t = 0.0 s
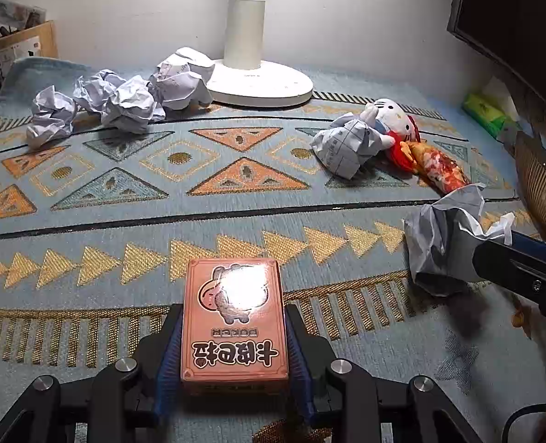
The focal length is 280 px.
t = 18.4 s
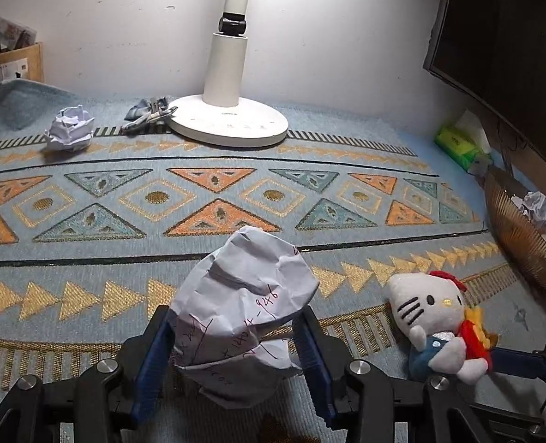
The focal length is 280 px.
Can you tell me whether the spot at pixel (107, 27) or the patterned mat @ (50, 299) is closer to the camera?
The patterned mat @ (50, 299)
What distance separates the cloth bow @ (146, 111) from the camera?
29.9 centimetres
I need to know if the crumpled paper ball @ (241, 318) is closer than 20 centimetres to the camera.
Yes
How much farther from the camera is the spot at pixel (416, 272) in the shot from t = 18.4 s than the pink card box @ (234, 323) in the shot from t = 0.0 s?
11.6 centimetres
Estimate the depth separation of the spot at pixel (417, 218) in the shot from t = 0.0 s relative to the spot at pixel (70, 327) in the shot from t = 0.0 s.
5.8 centimetres
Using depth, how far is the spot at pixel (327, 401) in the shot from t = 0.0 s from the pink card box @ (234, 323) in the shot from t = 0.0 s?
4.8 centimetres
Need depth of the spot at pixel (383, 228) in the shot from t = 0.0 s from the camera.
18.6 centimetres
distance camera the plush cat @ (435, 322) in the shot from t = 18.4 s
14.0 centimetres
